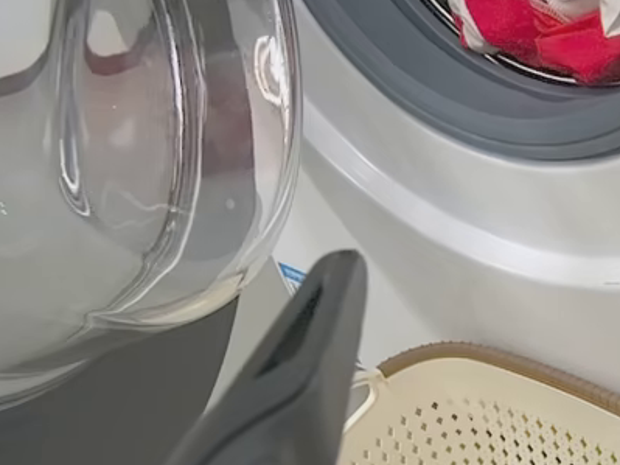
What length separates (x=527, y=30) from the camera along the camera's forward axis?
18.79 inches

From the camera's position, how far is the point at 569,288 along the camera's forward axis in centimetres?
45.1

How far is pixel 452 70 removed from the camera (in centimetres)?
49.8

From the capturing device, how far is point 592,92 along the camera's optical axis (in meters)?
0.45

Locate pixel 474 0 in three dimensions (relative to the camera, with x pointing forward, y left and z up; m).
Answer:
(0.497, -0.108, 0.155)

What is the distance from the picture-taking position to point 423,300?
1.926ft

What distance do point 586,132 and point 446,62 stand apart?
138mm

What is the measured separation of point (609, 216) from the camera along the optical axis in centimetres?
41.8

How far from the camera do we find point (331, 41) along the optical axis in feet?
1.70

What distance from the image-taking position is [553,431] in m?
0.53

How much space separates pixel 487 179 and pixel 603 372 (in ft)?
0.49

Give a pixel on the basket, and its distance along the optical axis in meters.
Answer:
[493, 366], 0.542 meters

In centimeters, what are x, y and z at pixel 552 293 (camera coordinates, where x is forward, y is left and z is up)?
(46.5, -15.2, -4.0)
